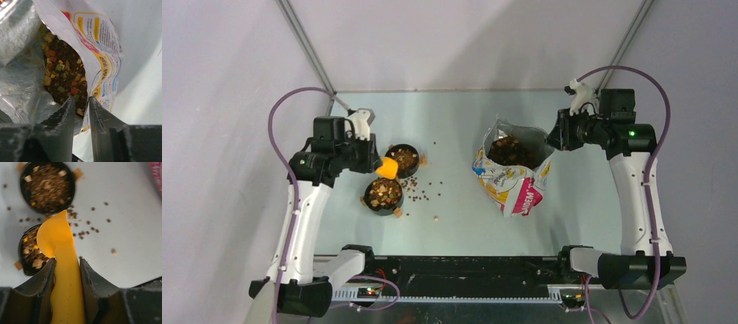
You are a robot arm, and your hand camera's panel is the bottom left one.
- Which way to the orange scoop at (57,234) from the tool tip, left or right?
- Left
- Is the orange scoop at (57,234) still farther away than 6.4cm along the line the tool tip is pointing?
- Nope
